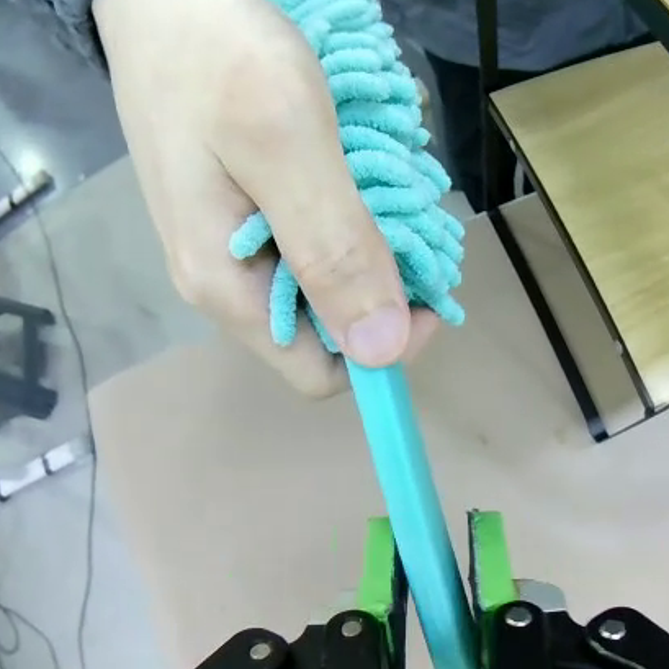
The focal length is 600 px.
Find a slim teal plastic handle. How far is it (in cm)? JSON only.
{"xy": [380, 391], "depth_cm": 12.8}
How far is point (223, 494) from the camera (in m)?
0.462
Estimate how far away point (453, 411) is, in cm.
44.5
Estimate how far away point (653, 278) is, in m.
0.280
